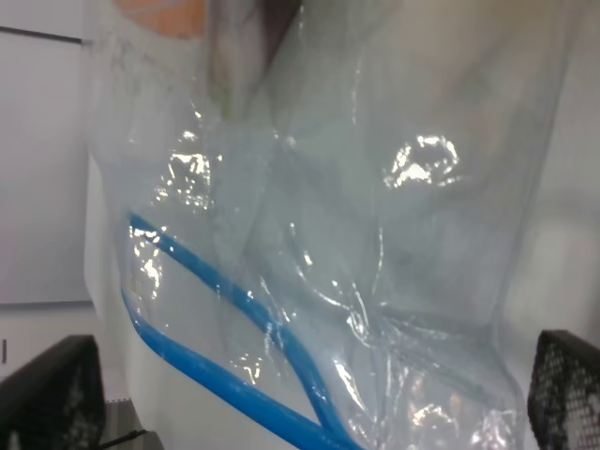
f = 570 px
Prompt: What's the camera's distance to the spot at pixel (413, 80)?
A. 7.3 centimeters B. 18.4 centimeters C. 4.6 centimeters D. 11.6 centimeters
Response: B

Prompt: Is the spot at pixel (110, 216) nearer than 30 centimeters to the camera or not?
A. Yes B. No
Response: B

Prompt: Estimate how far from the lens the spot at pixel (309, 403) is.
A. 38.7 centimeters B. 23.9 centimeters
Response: B

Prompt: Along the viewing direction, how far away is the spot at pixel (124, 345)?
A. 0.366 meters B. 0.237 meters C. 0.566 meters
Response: C

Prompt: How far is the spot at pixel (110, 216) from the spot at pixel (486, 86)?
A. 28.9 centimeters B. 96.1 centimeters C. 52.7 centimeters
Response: C

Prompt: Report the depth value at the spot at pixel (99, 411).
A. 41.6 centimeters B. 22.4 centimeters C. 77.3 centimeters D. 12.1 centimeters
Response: D

